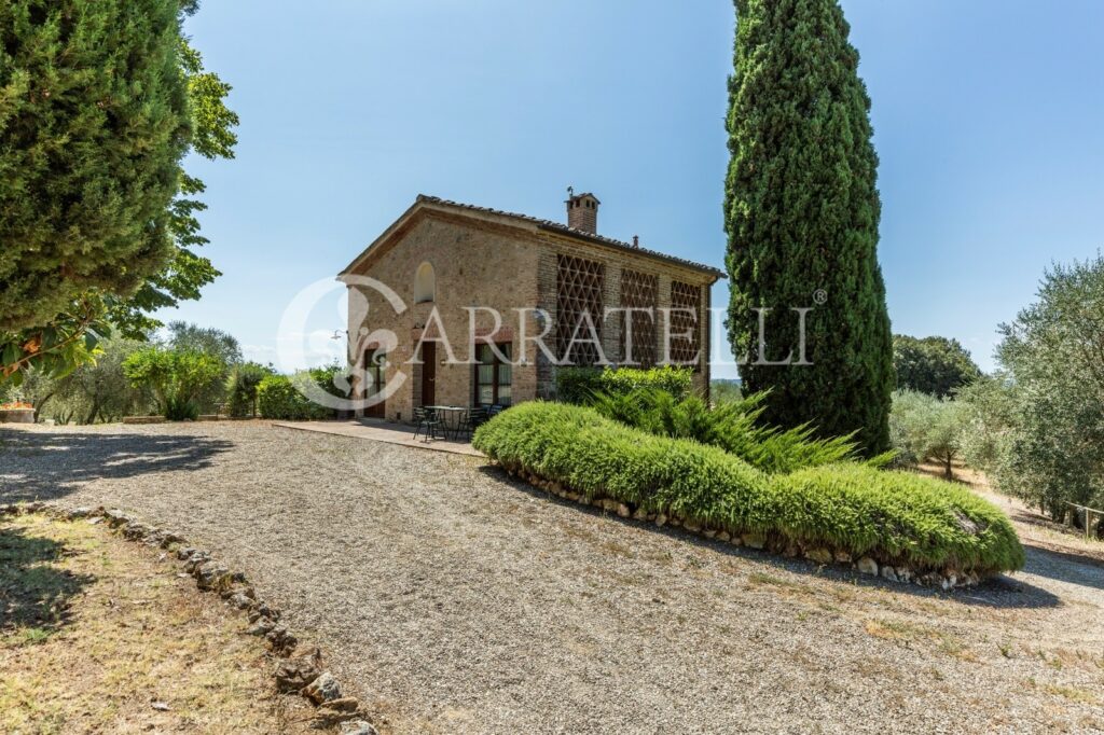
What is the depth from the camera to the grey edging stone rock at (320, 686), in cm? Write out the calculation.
Opposite edges: (313, 701), (338, 680)
Real size parallel to the image plane ≈ 16.3 cm
Apparent size = √((338 - 313)² + (701 - 680)²) = 33 px
Focal length ≈ 510 px
Distance = focal length × real size / apparent size = 510 × 16.3 / 33 = 251.9 cm
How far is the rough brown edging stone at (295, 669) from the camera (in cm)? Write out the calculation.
Opposite edges: (276, 687), (320, 652)
Real size parallel to the image plane ≈ 29.0 cm
Apparent size = √((320 - 276)² + (687 - 652)²) = 56 px
Distance = focal length × real size / apparent size = 510 × 29.0 / 56 = 264.1 cm
